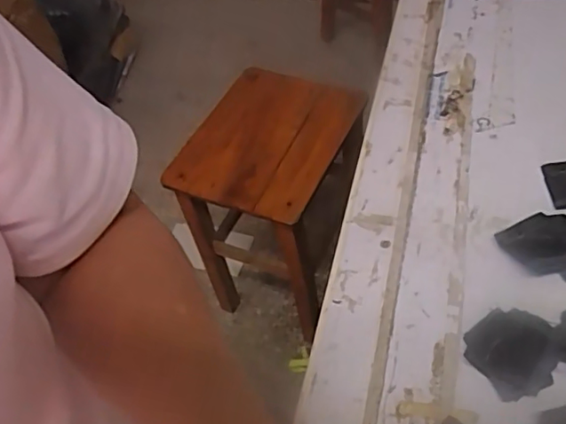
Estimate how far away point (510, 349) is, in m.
0.373
